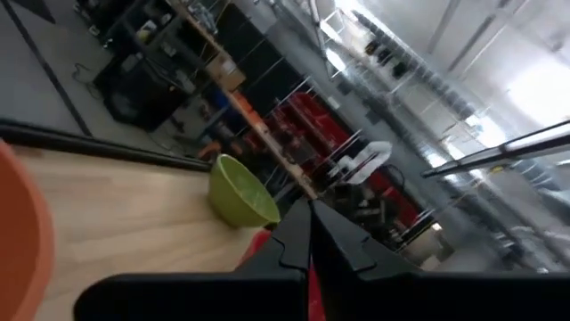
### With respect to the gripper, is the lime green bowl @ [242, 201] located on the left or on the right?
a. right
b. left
b. left

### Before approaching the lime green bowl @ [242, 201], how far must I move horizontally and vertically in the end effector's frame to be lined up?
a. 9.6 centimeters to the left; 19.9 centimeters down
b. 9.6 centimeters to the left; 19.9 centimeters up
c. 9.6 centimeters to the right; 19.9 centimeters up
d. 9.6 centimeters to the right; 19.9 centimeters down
a. 9.6 centimeters to the left; 19.9 centimeters down

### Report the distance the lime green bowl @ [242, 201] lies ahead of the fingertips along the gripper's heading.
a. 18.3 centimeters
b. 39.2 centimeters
b. 39.2 centimeters

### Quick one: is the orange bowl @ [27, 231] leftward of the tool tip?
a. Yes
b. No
a. Yes

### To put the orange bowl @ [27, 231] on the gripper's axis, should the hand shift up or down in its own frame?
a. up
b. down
b. down

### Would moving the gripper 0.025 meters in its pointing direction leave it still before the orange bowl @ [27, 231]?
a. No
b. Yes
b. Yes

